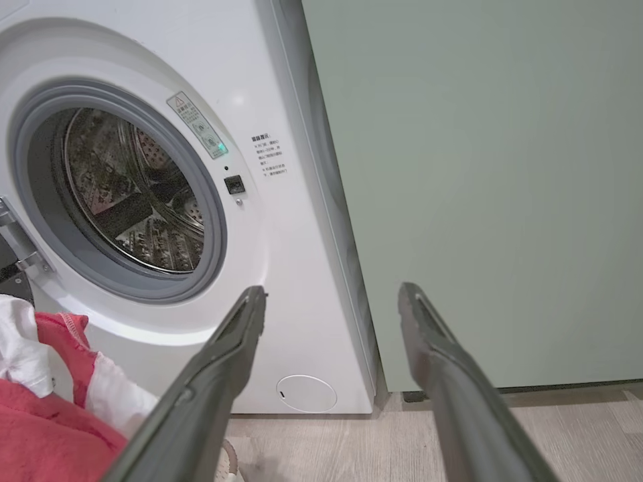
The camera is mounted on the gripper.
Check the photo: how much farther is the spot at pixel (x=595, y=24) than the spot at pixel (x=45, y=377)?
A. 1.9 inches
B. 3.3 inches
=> A. 1.9 inches
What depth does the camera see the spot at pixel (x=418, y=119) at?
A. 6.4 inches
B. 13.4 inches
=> B. 13.4 inches
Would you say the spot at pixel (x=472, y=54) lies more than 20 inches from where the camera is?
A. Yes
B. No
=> B. No
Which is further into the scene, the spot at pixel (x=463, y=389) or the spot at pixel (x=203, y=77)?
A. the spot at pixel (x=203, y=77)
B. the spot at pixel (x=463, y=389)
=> A. the spot at pixel (x=203, y=77)
